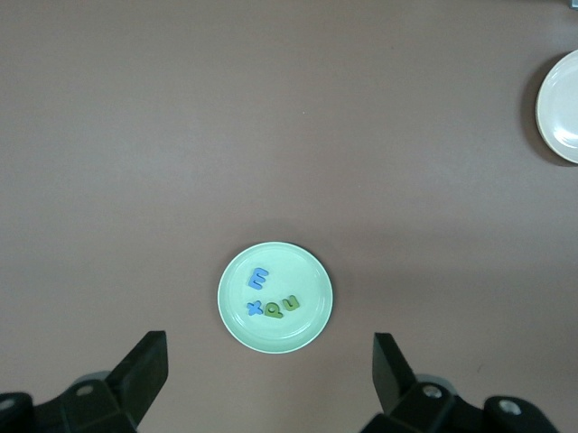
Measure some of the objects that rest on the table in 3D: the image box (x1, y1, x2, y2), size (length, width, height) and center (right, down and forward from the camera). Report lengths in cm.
mint green plate: [218, 242, 332, 354], [19.5, 19.1, 1.9], [-2.4, 14.4, 62.1] cm

